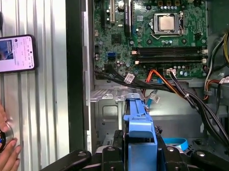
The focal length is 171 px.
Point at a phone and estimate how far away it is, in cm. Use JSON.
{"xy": [12, 54], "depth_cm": 37.1}
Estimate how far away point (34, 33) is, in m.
0.380
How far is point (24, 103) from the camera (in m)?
0.385
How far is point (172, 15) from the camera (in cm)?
36.6
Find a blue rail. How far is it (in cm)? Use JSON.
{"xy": [139, 132], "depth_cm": 12.0}
